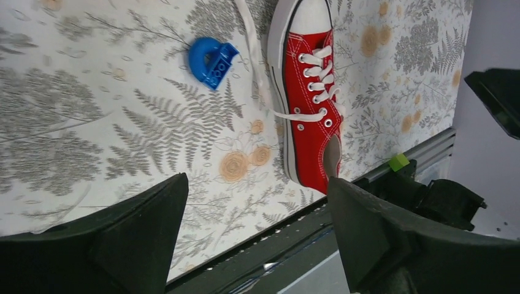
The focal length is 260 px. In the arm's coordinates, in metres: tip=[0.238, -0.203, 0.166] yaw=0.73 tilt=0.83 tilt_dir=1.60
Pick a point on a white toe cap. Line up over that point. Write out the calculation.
White toe cap: at (311, 21)
Spot straight below the gripper: (171, 133)
Error right in the picture ≈ 0.142 m
Error up in the picture ≈ 0.116 m
Picture right, in the arm's axes = (cos(yaw), sin(yaw)) = (cos(0.73), sin(0.73)) = (0.745, 0.667)
Picture up, in the arm's axes = (-sin(yaw), cos(yaw)) = (-0.667, 0.745)
Move = error right × picture right + error up × picture up = 0.142 × (0.745, 0.667) + 0.116 × (-0.667, 0.745) = (0.028, 0.181) m
New position = tip + move = (0.238, -0.203) + (0.028, 0.181) = (0.266, -0.022) m
Distance to move = √(0.028² + 0.181²) = 0.183 m
Lined up to begin with (within 0.02 m)? 0.183 ≥ 0.02, so no
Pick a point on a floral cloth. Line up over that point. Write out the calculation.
Floral cloth: at (114, 124)
Spot straight below the gripper: (171, 133)
Error right in the picture ≈ -0.050 m
Error up in the picture ≈ 0.016 m
Picture right, in the arm's axes = (cos(yaw), sin(yaw)) = (cos(0.73), sin(0.73)) = (0.745, 0.667)
Picture up, in the arm's axes = (-sin(yaw), cos(yaw)) = (-0.667, 0.745)
Move = error right × picture right + error up × picture up = -0.050 × (0.745, 0.667) + 0.016 × (-0.667, 0.745) = (-0.048, -0.021) m
New position = tip + move = (0.238, -0.203) + (-0.048, -0.021) = (0.190, -0.224) m
Distance to move = √((-0.048)² + (-0.021)²) = 0.052 m
Lined up to begin with (within 0.02 m)? 0.052 ≥ 0.02, so no
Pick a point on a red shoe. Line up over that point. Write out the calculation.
Red shoe: at (300, 43)
Spot straight below the gripper: (171, 133)
Error right in the picture ≈ 0.129 m
Error up in the picture ≈ 0.092 m
Picture right, in the arm's axes = (cos(yaw), sin(yaw)) = (cos(0.73), sin(0.73)) = (0.745, 0.667)
Picture up, in the arm's axes = (-sin(yaw), cos(yaw)) = (-0.667, 0.745)
Move = error right × picture right + error up × picture up = 0.129 × (0.745, 0.667) + 0.092 × (-0.667, 0.745) = (0.035, 0.155) m
New position = tip + move = (0.238, -0.203) + (0.035, 0.155) = (0.273, -0.048) m
Distance to move = √(0.035² + 0.155²) = 0.159 m
Lined up to begin with (within 0.02 m)? 0.159 ≥ 0.02, so no
